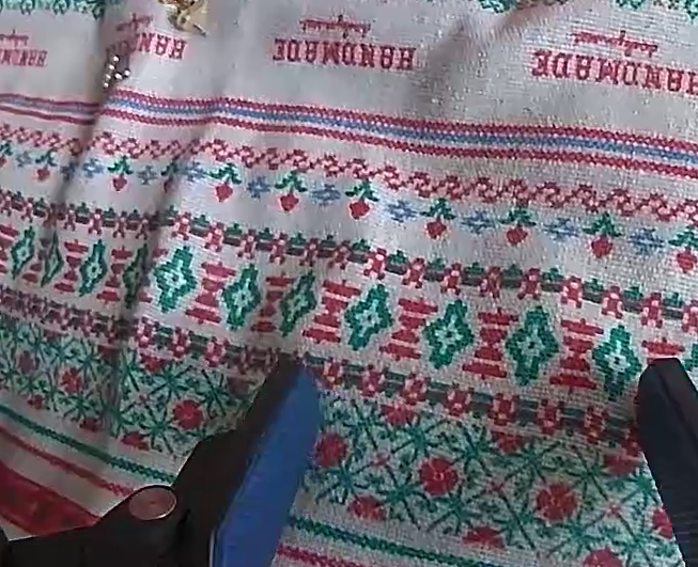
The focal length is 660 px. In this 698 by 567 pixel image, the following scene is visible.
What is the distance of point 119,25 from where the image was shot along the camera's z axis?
19.3cm

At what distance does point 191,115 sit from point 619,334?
0.128 metres

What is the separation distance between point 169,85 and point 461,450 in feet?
0.433

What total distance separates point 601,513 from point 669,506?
2.0 cm

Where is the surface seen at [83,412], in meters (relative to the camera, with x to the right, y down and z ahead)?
(-0.071, 0.035, 0.162)

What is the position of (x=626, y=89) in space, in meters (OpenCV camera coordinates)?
(0.063, -0.044, 0.136)

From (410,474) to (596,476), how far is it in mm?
35

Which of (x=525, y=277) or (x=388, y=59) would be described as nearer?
(x=525, y=277)

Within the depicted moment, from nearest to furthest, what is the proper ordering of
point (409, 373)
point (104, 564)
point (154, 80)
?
point (104, 564), point (409, 373), point (154, 80)

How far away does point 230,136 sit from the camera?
174 millimetres

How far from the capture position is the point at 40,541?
0.082 metres

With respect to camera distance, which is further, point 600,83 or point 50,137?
point 50,137

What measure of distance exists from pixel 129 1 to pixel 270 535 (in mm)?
167

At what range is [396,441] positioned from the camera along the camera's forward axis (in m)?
0.127

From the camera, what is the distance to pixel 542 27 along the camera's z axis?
140 millimetres

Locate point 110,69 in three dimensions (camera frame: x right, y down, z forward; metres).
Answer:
(-0.078, -0.064, 0.192)

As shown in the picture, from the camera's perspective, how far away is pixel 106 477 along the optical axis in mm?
152

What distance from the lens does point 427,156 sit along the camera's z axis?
6.20 inches

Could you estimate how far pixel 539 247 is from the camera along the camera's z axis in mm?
140

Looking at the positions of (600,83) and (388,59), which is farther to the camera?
(388,59)

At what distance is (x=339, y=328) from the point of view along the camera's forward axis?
14.7cm

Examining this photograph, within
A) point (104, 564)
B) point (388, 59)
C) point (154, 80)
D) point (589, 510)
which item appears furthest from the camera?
point (154, 80)

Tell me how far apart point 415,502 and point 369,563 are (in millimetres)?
16
